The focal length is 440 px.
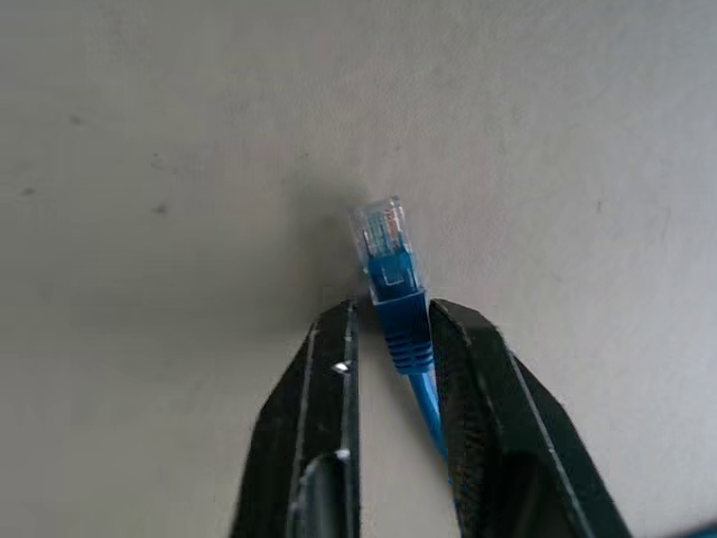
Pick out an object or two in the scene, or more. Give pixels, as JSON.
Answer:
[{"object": "blue cable", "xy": [394, 294]}]

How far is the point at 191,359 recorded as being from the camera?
0.10 m

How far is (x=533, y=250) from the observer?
0.11 meters

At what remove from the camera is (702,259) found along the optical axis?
118mm

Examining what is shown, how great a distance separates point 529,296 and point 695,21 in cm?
7.1

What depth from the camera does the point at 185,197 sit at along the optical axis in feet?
0.30

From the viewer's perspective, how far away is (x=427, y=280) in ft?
0.35

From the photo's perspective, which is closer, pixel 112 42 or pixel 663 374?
pixel 112 42

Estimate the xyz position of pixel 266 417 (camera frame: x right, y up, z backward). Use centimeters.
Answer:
(-1.3, -2.2, -6.4)

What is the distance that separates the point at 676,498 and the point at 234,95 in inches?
7.22

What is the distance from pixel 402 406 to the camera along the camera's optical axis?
0.11m

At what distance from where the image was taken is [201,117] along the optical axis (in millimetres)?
86

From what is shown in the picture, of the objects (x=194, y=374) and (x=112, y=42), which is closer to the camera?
(x=112, y=42)

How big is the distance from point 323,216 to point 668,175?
0.09 m

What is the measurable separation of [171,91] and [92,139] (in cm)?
1.8

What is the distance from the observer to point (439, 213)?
10.1cm

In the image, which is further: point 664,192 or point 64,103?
point 664,192

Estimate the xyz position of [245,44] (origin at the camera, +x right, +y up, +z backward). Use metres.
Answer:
(-0.020, 0.043, -0.084)
